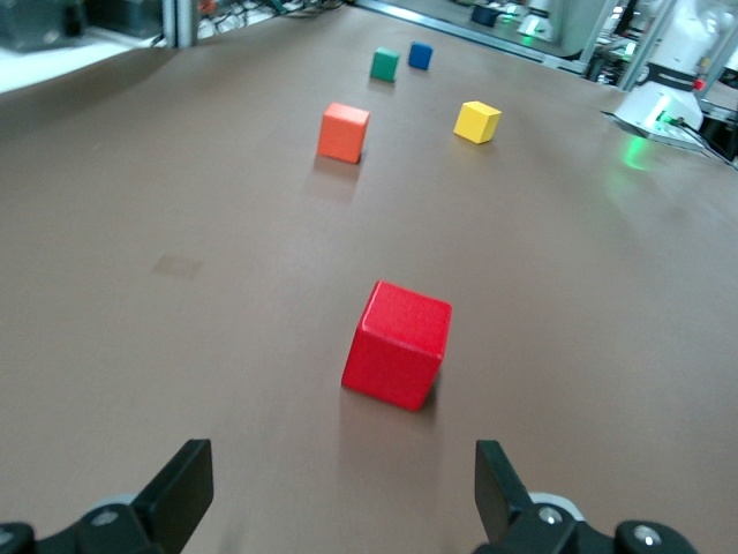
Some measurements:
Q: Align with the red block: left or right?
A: Right
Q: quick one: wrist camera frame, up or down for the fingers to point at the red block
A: Up
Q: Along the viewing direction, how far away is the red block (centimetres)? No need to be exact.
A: 24 cm
